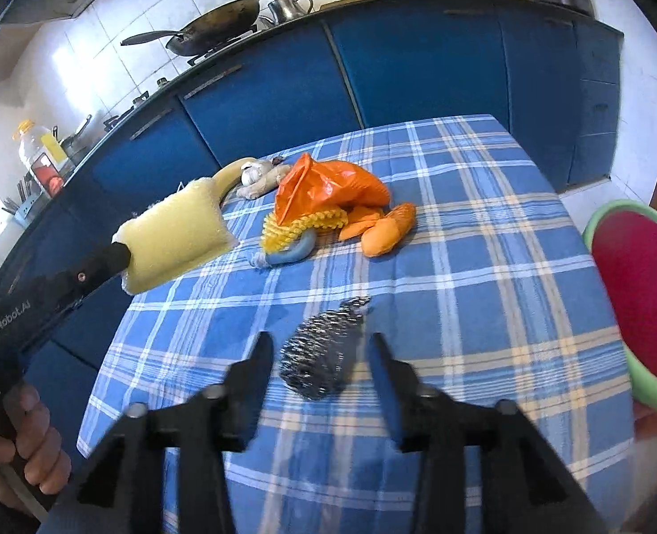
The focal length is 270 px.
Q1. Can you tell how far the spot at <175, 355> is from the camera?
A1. about 0.233 metres

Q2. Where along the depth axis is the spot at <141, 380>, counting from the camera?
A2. about 0.225 metres

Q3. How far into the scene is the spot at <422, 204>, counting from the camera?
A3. about 0.255 metres

